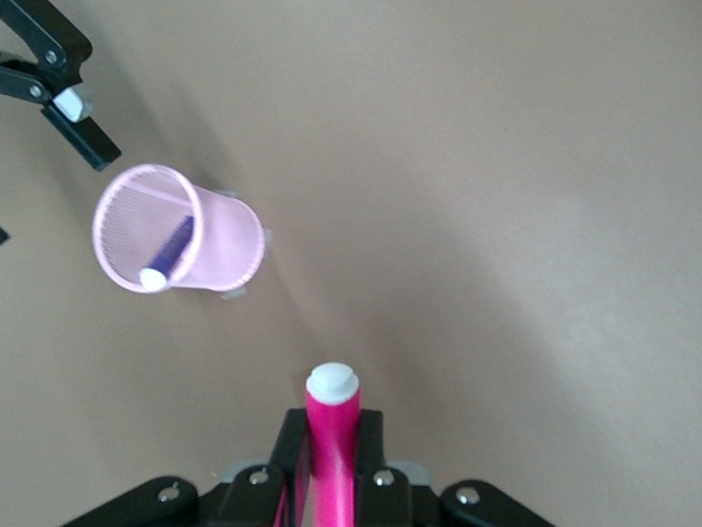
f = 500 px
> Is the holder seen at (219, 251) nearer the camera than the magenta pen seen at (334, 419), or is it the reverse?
the magenta pen
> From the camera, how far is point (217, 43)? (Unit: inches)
approx. 18.4 in
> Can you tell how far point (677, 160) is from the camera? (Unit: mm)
approx. 344 mm
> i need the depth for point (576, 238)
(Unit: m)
approx. 0.360 m
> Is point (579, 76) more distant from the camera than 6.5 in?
yes
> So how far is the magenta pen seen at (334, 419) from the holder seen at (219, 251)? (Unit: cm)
approx. 26.6 cm
